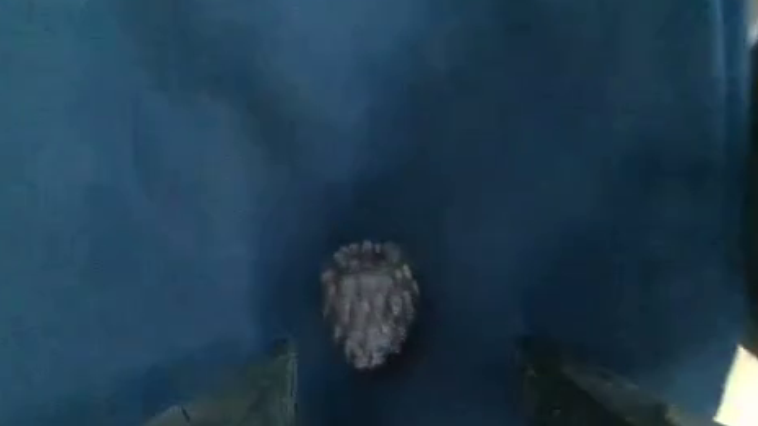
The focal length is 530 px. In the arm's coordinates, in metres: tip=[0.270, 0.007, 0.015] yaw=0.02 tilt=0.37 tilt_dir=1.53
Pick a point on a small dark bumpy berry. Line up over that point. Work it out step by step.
Small dark bumpy berry: pixel (368, 304)
Spot straight below the gripper: (410, 351)
Error right in the picture ~ -0.009 m
Error up in the picture ~ 0.011 m
Picture right, in the arm's axes = (cos(yaw), sin(yaw)) = (cos(0.02), sin(0.02)) = (1.000, 0.020)
Picture up, in the arm's axes = (-sin(yaw), cos(yaw)) = (-0.020, 1.000)
Move = error right * picture right + error up * picture up = -0.009 * (1.000, 0.020) + 0.011 * (-0.020, 1.000) = (-0.009, 0.011) m
Target = tip + move = (0.270, 0.007) + (-0.009, 0.011) = (0.261, 0.018) m
Distance to move = sqrt((-0.009)**2 + 0.011**2) = 0.014 m
Lined up already (within 0.02 m)? 0.014 < 0.02, so yes
